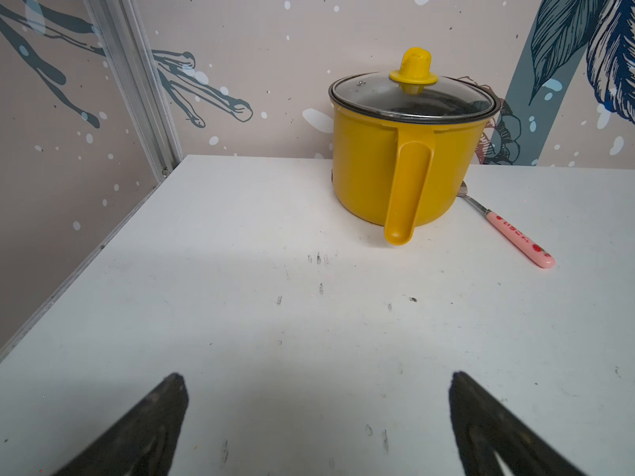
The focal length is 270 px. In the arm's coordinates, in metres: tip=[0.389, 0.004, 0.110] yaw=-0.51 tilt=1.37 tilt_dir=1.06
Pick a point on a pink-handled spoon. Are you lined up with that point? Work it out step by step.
Pink-handled spoon: pixel (514, 235)
Spot straight below the gripper: (314, 467)
Error right in the image ≈ 0.218 m
Error up in the image ≈ 0.182 m
Image right, in the arm's axes = (cos(yaw), sin(yaw)) = (cos(-0.51), sin(-0.51)) = (0.873, -0.488)
Image up, in the arm's axes = (-sin(yaw), cos(yaw)) = (0.488, 0.873)
Move = error right · image right + error up · image up = 0.218 · (0.873, -0.488) + 0.182 · (0.488, 0.873) = (0.279, 0.053) m
Goal = tip + move = (0.389, 0.004) + (0.279, 0.053) = (0.668, 0.057) m
Length of the move = √(0.279² + 0.053²) = 0.284 m
Lined up (within 0.02 m)? 0.284 ≥ 0.02, so no
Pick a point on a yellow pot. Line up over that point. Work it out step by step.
Yellow pot: pixel (401, 165)
Spot straight below the gripper: (314, 467)
Error right in the image ≈ 0.072 m
Error up in the image ≈ 0.160 m
Image right, in the arm's axes = (cos(yaw), sin(yaw)) = (cos(-0.51), sin(-0.51)) = (0.873, -0.488)
Image up, in the arm's axes = (-sin(yaw), cos(yaw)) = (0.488, 0.873)
Move = error right · image right + error up · image up = 0.072 · (0.873, -0.488) + 0.160 · (0.488, 0.873) = (0.141, 0.105) m
Goal = tip + move = (0.389, 0.004) + (0.141, 0.105) = (0.530, 0.109) m
Length of the move = √(0.141² + 0.105²) = 0.176 m
Lined up to begin with (within 0.02 m)? 0.176 ≥ 0.02, so no
